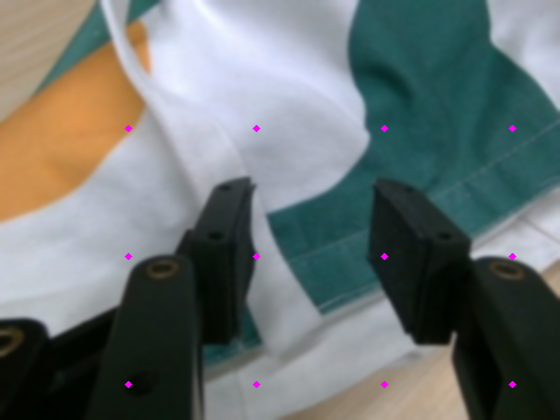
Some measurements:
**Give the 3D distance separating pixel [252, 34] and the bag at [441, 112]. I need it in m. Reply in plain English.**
0.090 m or so.

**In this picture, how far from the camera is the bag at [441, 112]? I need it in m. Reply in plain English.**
Roughly 0.171 m.

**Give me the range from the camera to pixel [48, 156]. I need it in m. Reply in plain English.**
Looks like 0.139 m.

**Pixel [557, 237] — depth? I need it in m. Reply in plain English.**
I'd say 0.168 m.

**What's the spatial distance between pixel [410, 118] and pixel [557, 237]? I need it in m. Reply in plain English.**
It comes to 0.086 m.

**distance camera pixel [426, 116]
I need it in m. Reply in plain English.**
Its depth is about 0.167 m.

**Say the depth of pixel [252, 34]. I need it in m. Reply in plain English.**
Approximately 0.154 m.

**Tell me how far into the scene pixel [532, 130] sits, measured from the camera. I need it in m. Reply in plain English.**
About 0.174 m from the camera.

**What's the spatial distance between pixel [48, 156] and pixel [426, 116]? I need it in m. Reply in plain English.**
Best guess: 0.153 m.

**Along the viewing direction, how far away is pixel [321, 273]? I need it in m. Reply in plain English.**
Depth: 0.148 m.

